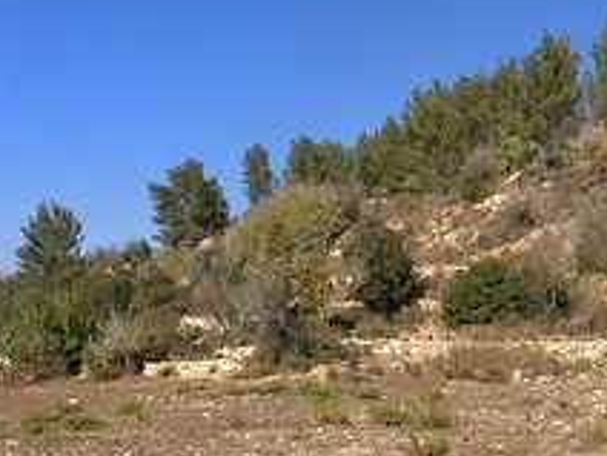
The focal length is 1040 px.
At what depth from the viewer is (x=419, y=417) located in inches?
582

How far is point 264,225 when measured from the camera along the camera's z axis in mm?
51366

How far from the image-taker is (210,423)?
50.7ft

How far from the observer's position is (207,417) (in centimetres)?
1644

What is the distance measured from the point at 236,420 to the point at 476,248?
32.2m

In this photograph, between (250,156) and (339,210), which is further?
(250,156)

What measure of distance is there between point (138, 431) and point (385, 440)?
3.77m

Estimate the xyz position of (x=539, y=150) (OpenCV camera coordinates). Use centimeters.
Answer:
(1248, -407, 5453)

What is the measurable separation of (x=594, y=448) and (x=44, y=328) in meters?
22.0

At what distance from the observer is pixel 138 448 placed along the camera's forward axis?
492 inches

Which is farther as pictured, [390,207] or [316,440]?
[390,207]

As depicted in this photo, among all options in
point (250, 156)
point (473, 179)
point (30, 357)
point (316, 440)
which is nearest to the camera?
point (316, 440)

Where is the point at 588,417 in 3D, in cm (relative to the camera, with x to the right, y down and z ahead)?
(410, 272, 1472)

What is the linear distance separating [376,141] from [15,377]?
35021mm

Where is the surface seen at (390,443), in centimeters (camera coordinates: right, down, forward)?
(106, 258, 1245)

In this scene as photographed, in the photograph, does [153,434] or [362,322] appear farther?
[362,322]

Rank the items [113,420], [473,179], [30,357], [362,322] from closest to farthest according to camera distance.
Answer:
[113,420] < [30,357] < [362,322] < [473,179]

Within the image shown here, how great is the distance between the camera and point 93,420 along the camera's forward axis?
628 inches

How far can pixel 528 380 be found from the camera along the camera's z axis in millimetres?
23509

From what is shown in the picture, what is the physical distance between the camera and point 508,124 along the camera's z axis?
183 feet

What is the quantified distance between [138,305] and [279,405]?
20.3 m

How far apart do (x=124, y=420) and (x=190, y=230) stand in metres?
45.9

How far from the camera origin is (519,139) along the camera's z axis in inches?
2151
